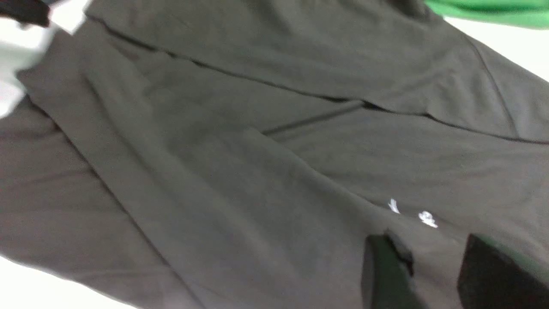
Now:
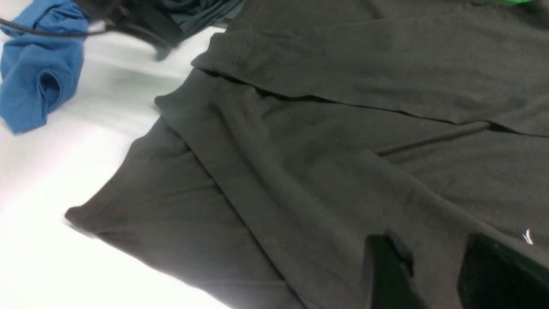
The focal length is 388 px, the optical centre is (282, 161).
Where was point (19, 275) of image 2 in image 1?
out of view
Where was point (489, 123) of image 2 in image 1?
[363, 102]
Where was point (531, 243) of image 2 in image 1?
[397, 211]
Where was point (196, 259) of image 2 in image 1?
[70, 251]
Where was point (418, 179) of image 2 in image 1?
[300, 156]
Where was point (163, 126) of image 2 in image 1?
[27, 104]
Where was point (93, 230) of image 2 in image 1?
out of view
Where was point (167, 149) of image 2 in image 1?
[32, 130]
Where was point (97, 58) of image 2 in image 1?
out of view
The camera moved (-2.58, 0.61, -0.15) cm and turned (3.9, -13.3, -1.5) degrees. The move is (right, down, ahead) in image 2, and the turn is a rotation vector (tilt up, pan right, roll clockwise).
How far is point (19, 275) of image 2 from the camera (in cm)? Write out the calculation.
Match in image 1: out of view, so can't triangulate
Depth by eye ≈ 45.6 cm
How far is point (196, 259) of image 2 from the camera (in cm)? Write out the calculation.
Match in image 1: (70, 251)
Lens distortion: small
Without the rotation = (70, 251) rotated by (-3.9, 13.3, 1.5) degrees = (171, 266)
Shift in x = 171 − 196 = -25 px
Pixels from centre = 171 − 282 = -111 px
Depth = (focal length × move right − pixels from centre × move ahead) / shift = (388 × (-2.58) − (-111) × (-0.15)) / (-25) = (-1001.04 − 16.65) / (-25) = -1017.69 / (-25) = 40.7 cm
